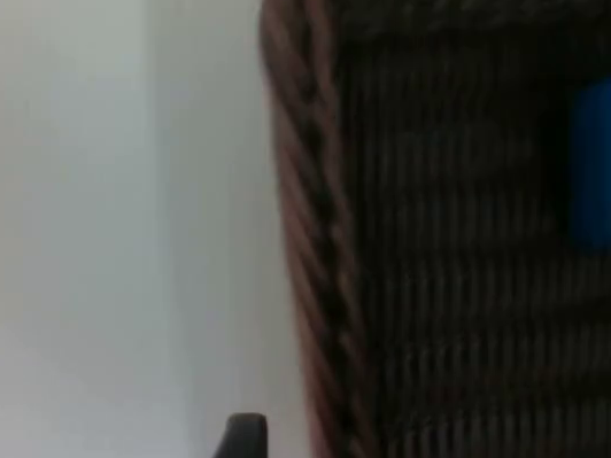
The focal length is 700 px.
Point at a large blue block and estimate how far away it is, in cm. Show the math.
Location: (590, 165)
Endpoints: (589, 87), (589, 246)
Apparent size = 246 - 87 = 159 px
Real size: about 5.2 cm
Depth = focal length * real size / apparent size = 700 * 5.2 / 159 = 22.9 cm
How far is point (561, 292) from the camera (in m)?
0.237
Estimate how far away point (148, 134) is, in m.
0.228
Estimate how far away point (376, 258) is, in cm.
22.7
